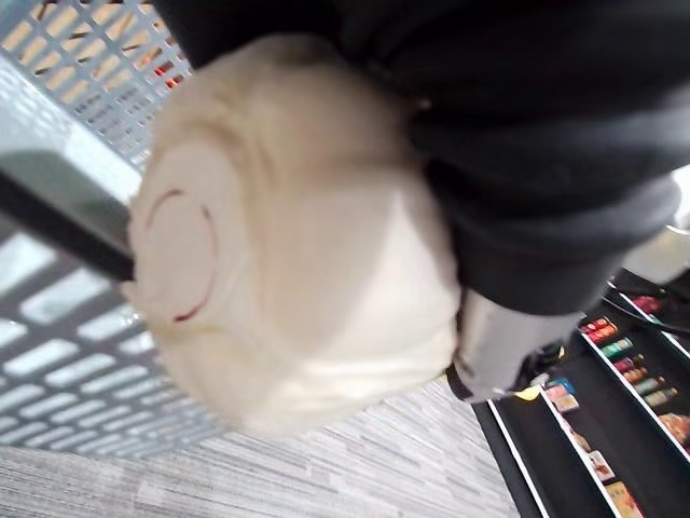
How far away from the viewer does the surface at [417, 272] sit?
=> 72 mm.
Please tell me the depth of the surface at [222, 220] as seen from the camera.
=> 69 mm, roughly.
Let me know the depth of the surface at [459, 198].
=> The depth is 63 mm.
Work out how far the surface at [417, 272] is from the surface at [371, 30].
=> I get 47 mm.
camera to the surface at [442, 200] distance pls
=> The surface at [442, 200] sits about 67 mm away.
